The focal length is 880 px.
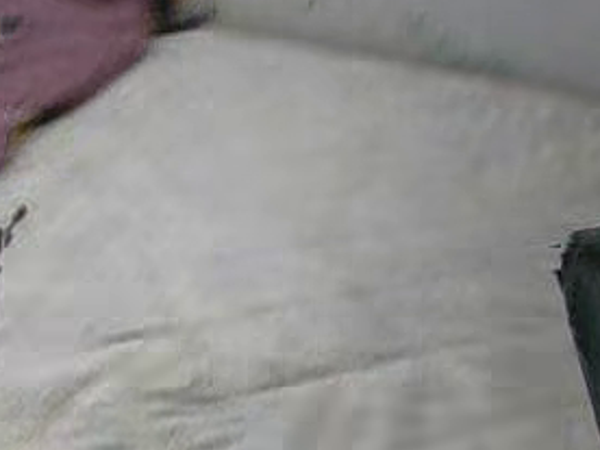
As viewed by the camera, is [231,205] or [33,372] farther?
[231,205]

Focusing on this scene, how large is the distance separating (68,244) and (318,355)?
28.2 cm

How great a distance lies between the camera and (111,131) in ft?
3.62

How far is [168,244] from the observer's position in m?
0.89

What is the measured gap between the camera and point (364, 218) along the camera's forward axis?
0.97m

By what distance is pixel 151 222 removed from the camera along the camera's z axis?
0.92 m

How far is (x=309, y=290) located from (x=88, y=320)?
0.694 feet

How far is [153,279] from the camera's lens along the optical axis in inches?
32.94

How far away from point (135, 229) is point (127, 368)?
21.6 cm

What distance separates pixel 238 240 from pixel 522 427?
1.103 ft

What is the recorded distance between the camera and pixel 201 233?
91.4 cm

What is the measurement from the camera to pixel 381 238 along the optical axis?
0.94 m

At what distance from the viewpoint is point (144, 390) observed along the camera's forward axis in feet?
2.31

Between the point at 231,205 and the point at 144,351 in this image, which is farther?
the point at 231,205

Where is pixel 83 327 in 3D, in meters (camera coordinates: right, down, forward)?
(-0.190, 0.090, 0.761)

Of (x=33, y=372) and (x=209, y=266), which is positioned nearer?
(x=33, y=372)

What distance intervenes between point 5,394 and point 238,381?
18.6 cm

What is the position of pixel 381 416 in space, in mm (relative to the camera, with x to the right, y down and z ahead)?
(63, 151, 712)

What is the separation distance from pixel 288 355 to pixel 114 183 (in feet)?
1.11

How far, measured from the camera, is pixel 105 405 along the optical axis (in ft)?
2.24

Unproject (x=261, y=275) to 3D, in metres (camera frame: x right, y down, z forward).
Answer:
(-0.039, 0.049, 0.860)
